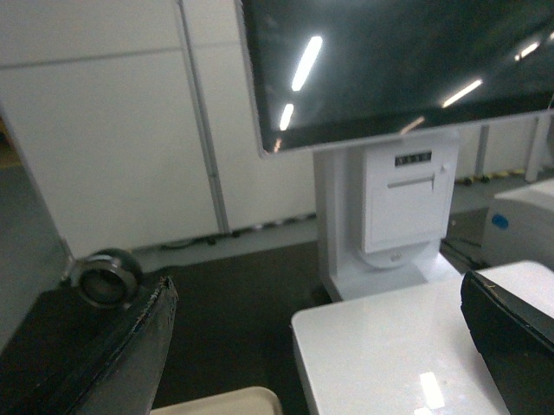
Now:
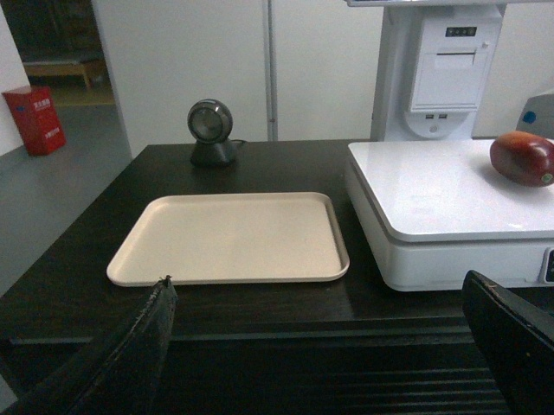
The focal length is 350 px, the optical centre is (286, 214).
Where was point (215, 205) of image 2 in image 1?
out of view
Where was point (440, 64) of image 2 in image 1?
[393, 196]
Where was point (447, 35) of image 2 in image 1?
[396, 164]
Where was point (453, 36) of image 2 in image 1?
[404, 165]
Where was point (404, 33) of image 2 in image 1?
[342, 161]
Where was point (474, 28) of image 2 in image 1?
[429, 152]
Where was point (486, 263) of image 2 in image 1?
out of view
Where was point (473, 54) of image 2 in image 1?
[432, 180]
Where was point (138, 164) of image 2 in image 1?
[19, 346]
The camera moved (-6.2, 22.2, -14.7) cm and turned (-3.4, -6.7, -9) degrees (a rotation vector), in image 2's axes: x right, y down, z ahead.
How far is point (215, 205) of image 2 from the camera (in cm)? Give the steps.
In image 1: out of view, so can't triangulate
Estimated depth ~ 58.7 cm
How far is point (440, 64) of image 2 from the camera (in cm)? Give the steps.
In image 1: (393, 196)
Lens distortion: small
With the camera's turn undone = (393, 196) rotated by (3.4, 6.7, 9) degrees = (443, 195)
Shift in y = 195 - 64 = 131 px
Pixels from centre = 195 - 214 = -19 px
Depth = (focal length * move down - pixels from centre * move ahead) / shift = (350 * 22.2 - (-19) * (-14.7)) / 131 = (7770 - 279.3) / 131 = 7490.7 / 131 = 57.2 cm
